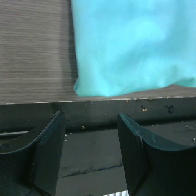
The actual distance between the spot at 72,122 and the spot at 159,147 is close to 158 millimetres.
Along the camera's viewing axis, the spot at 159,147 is 70 millimetres out.
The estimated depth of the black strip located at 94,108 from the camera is 219 millimetres.
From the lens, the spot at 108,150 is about 231 millimetres away.
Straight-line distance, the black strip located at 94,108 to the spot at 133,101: 62 millimetres.
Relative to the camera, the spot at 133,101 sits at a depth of 240 millimetres.
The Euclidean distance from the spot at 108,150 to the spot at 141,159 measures 157 millimetres.
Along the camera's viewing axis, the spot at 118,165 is 241 millimetres out.
